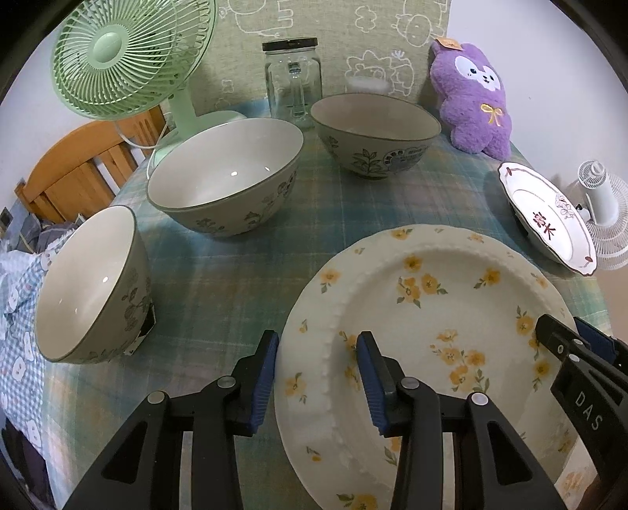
Estimate, in the real 3D scene, the distance from the spot at pixel <332, 76> to the jar at <292, 82>.
Answer:
around 0.164 meters
What depth does the camera see the spot at pixel <234, 243> at?
Answer:
around 0.196 meters
distance from camera to the spot at pixel <332, 76>?
Answer:
around 0.320 meters
distance camera the jar at <292, 82>
Answer:
around 0.223 meters
Is it the spot at pixel <228, 295> or the spot at pixel <338, 370> that's closer to the camera?
Answer:
the spot at pixel <338, 370>
What is the depth value of the spot at pixel <325, 330>?
Answer:
around 0.116 meters
